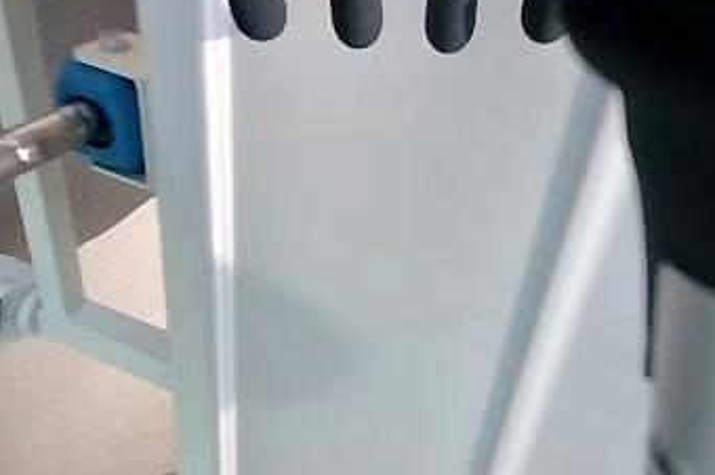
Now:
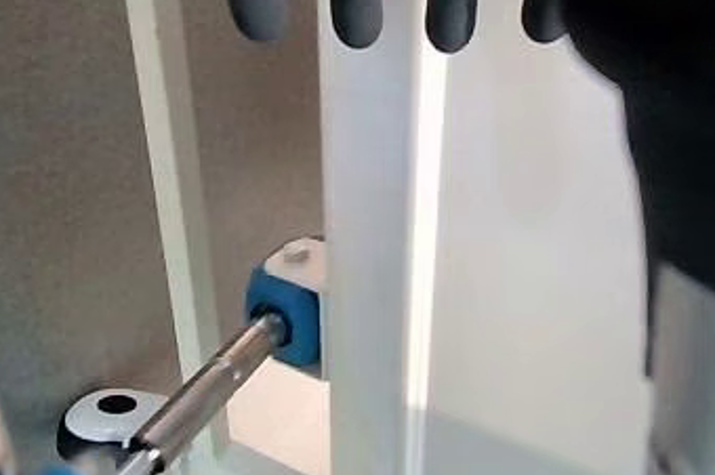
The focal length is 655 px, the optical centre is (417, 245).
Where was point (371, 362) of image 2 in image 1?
[188, 153]
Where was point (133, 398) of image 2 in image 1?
out of view
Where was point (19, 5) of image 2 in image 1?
out of view
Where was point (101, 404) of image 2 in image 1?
out of view
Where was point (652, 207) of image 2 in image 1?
on the gripper
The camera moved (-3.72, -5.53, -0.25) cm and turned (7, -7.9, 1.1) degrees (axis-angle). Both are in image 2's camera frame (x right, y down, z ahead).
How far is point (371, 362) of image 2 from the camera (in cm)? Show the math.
Match in image 1: (188, 153)
Lens distortion: small
Without the rotation = (188, 153) rotated by (-7, 7.9, -1.1) degrees = (286, 239)
Disparity in y = 239 − 362 = -123 px
Pixels from centre = 239 − 245 = -6 px
Depth = (focal length × move down − pixels from centre × move ahead) ÷ disparity = (655 × (-5.53) − (-6) × (-0.25)) ÷ (-123) = (-3622.15 − 1.5) ÷ (-123) = -3623.65 ÷ (-123) = 29.5 cm
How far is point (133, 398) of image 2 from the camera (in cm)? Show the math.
Match in image 1: out of view, so can't triangulate
Estimated depth ≈ 62.6 cm
